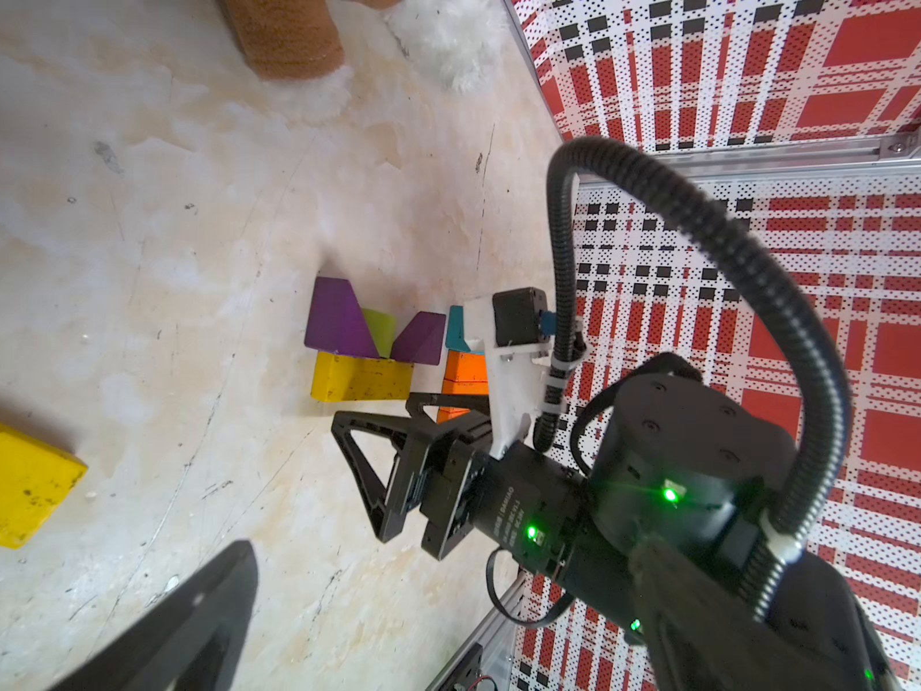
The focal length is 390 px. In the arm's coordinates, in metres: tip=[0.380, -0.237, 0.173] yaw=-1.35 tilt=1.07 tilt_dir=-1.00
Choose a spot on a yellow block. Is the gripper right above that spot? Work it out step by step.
Yellow block: pixel (2, 495)
Going straight down, the gripper lands at: (143, 434)
Error right in the image ~ -0.046 m
Error up in the image ~ -0.002 m
Image right, in the arm's axes = (cos(yaw), sin(yaw)) = (cos(-1.35), sin(-1.35)) = (0.219, -0.976)
Image up, in the arm's axes = (-sin(yaw), cos(yaw)) = (0.976, 0.219)
Move = error right * image right + error up * image up = -0.046 * (0.219, -0.976) + (-0.002) * (0.976, 0.219) = (-0.012, 0.044) m
Target = tip + move = (0.380, -0.237) + (-0.012, 0.044) = (0.368, -0.193) m
Length of the move = sqrt((-0.012)**2 + 0.044**2) = 0.046 m
Lined up (within 0.02 m)? 0.046 >= 0.02, so no
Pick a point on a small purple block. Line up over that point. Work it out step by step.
Small purple block: pixel (417, 346)
Going straight down, the gripper lands at: (143, 434)
Error right in the image ~ 0.184 m
Error up in the image ~ 0.011 m
Image right, in the arm's axes = (cos(yaw), sin(yaw)) = (cos(-1.35), sin(-1.35)) = (0.219, -0.976)
Image up, in the arm's axes = (-sin(yaw), cos(yaw)) = (0.976, 0.219)
Move = error right * image right + error up * image up = 0.184 * (0.219, -0.976) + 0.011 * (0.976, 0.219) = (0.051, -0.177) m
Target = tip + move = (0.380, -0.237) + (0.051, -0.177) = (0.431, -0.414) m
Length of the move = sqrt(0.051**2 + (-0.177)**2) = 0.184 m
Lined up already (within 0.02 m)? 0.184 >= 0.02, so no
